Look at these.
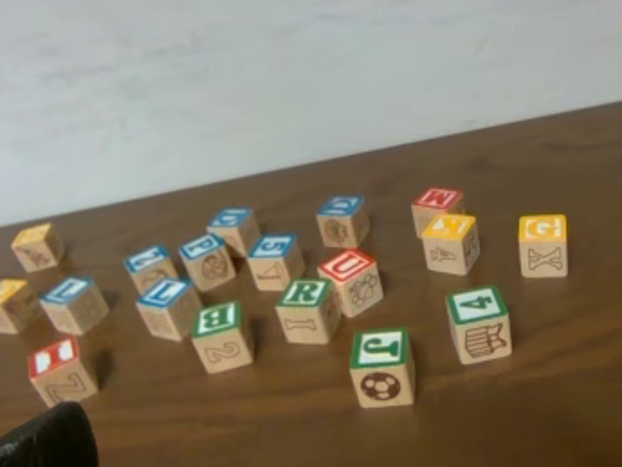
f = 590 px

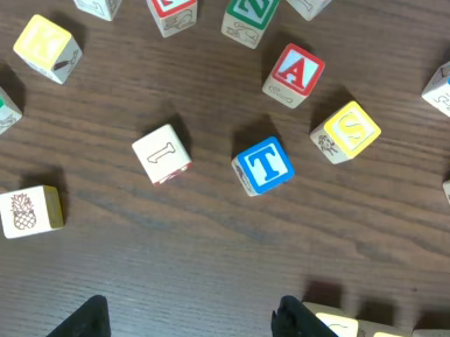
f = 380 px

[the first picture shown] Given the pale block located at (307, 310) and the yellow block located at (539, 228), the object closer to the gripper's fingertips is the pale block.
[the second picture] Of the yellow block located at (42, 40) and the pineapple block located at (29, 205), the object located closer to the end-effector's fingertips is the pineapple block.
